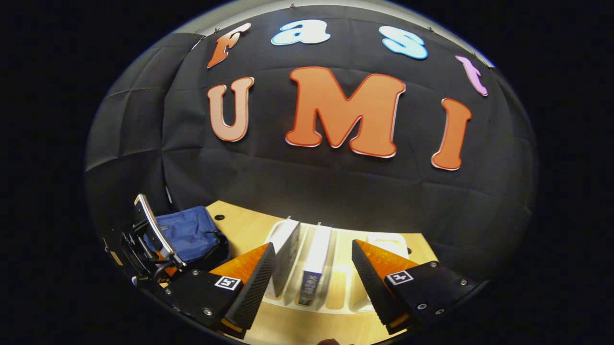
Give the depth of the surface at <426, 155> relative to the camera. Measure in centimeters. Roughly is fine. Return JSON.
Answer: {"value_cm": 42}
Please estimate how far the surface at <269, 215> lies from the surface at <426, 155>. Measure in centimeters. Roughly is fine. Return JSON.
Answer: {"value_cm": 73}
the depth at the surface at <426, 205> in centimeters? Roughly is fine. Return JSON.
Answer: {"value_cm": 49}
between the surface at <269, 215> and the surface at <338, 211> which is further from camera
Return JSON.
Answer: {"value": "surface at <269, 215>"}
